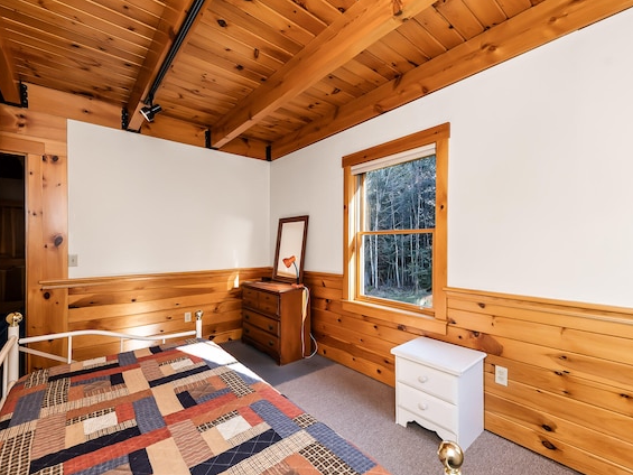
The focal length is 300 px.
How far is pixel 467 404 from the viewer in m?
1.85

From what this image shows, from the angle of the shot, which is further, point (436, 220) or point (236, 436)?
point (436, 220)

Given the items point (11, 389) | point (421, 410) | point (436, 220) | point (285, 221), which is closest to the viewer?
point (11, 389)

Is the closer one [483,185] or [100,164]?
[483,185]

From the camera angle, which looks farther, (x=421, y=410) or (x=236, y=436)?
(x=421, y=410)

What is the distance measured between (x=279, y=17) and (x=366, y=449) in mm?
2737

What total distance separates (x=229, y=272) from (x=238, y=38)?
2.57m

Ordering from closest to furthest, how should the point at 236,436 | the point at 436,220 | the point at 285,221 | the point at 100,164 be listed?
1. the point at 236,436
2. the point at 436,220
3. the point at 100,164
4. the point at 285,221

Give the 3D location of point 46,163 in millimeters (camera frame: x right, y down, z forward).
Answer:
(-2412, -667, 2766)

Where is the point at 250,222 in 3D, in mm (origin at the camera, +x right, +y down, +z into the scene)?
(-873, -200, 4024)

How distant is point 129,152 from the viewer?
317 centimetres

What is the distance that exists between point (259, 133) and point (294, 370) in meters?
2.83

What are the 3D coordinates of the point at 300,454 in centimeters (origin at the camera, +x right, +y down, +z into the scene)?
(-5, 76, 106)

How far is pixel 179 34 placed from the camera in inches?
71.1

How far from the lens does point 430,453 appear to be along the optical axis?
1.80 m

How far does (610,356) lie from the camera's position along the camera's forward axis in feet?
5.02

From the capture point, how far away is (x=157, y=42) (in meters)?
2.09

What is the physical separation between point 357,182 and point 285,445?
244 centimetres

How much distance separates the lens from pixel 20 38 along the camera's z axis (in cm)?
211

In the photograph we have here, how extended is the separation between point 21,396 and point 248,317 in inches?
88.2

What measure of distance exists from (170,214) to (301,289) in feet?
5.54

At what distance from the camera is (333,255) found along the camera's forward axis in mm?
3238

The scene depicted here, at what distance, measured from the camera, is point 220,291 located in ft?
12.2
